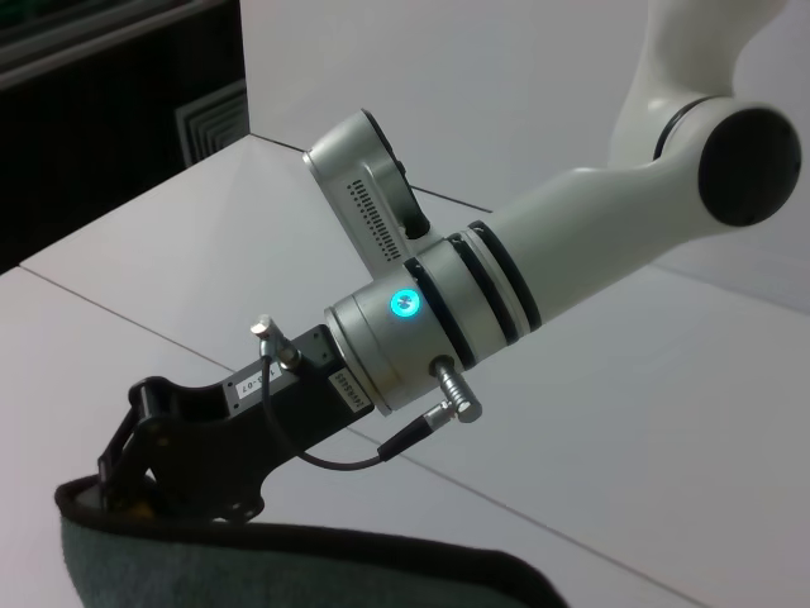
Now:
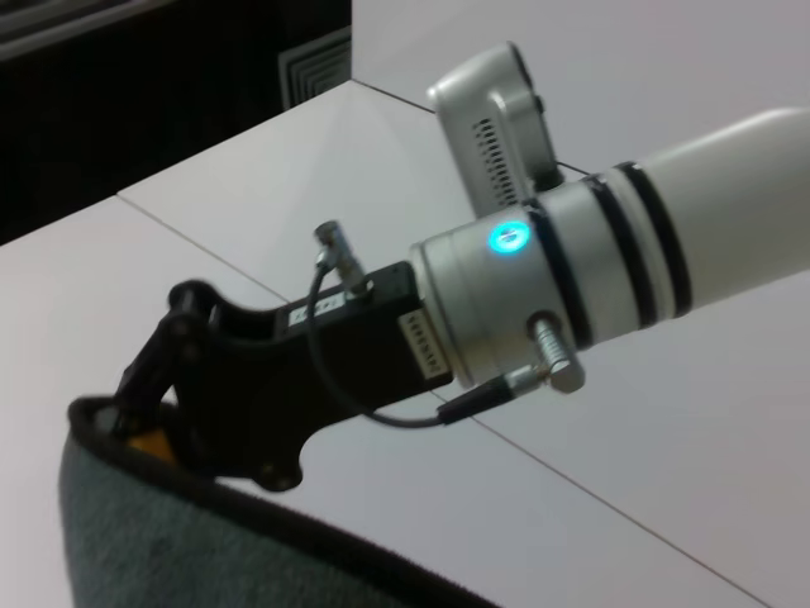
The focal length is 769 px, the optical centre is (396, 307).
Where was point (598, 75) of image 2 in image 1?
[479, 117]
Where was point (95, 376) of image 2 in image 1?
[14, 452]
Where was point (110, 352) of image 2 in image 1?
[28, 426]
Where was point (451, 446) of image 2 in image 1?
[376, 479]
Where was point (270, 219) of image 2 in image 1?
[180, 277]
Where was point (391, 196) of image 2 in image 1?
[298, 245]
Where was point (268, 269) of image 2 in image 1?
[183, 326]
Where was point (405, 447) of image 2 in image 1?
[332, 485]
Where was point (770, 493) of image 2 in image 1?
[668, 487]
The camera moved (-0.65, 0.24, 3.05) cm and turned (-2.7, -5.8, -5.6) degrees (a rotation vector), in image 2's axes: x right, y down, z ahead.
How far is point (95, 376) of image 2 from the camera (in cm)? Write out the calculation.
In image 1: (14, 452)
Lens distortion: small
Without the rotation = (14, 452) rotated by (2.7, 5.8, 5.6) degrees = (99, 377)
Disparity in x = 99 - 95 = 4 px, too small to triangulate
Estimated depth ~ 61.1 cm
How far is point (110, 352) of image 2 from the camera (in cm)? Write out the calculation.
In image 1: (28, 426)
Lens distortion: small
Without the rotation = (28, 426) rotated by (2.7, 5.8, 5.6) degrees = (113, 354)
Disparity in x = 113 - 110 = 3 px, too small to triangulate
Estimated depth ~ 62.9 cm
